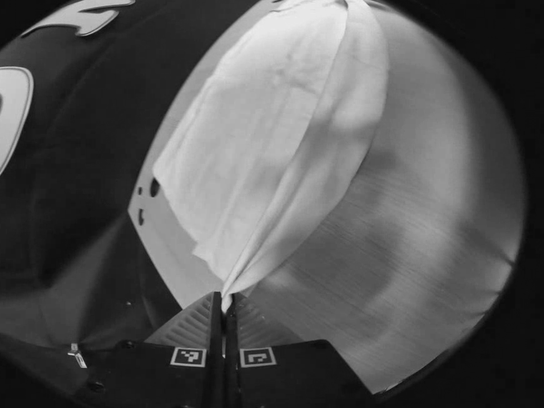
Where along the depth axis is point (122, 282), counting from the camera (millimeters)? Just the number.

415

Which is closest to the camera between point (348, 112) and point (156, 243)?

point (348, 112)

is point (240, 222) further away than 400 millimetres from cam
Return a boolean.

false

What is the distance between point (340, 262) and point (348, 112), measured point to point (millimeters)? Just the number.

168

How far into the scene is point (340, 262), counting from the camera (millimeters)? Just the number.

181

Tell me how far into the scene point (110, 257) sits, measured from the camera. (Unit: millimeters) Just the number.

405

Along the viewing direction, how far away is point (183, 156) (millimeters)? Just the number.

328

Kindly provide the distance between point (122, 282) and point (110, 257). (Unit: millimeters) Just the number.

92

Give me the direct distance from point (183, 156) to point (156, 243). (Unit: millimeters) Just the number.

211

